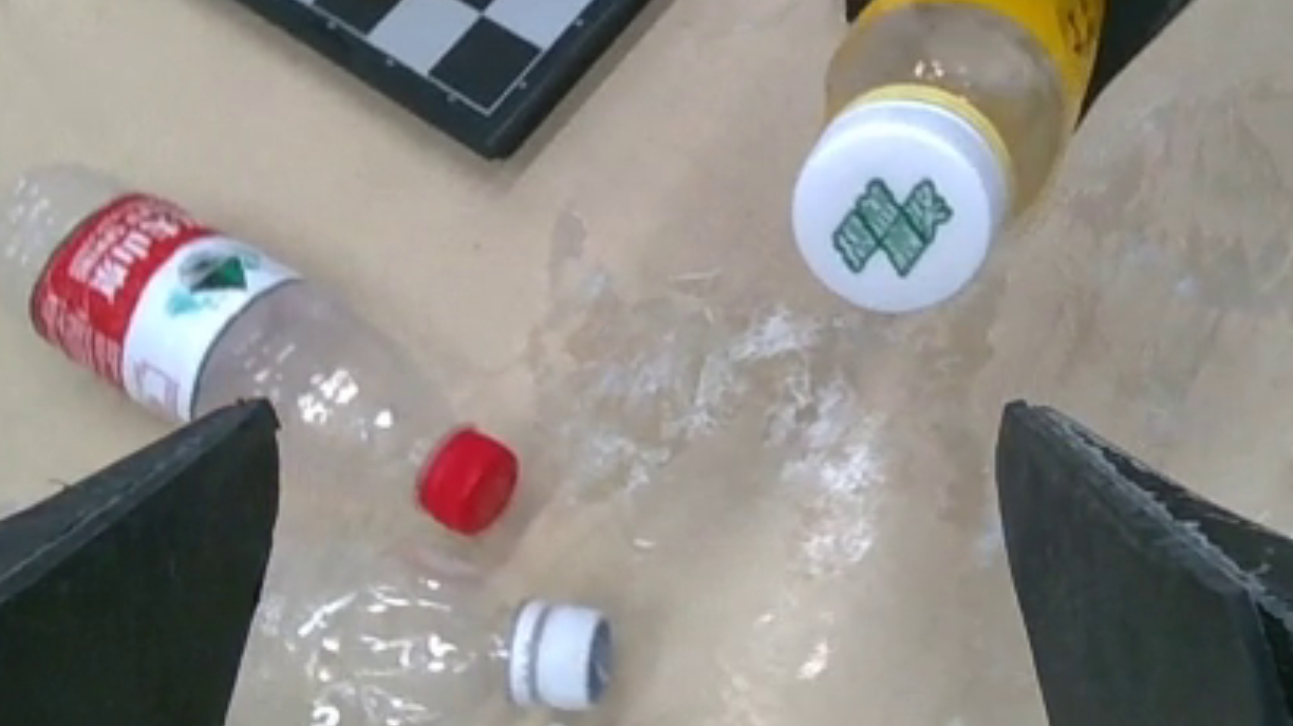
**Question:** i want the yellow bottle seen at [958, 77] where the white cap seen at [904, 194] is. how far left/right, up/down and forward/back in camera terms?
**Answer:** left: 1.2 cm, down: 1.9 cm, back: 1.9 cm

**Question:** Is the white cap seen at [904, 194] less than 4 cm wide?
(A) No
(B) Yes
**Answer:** (B) Yes

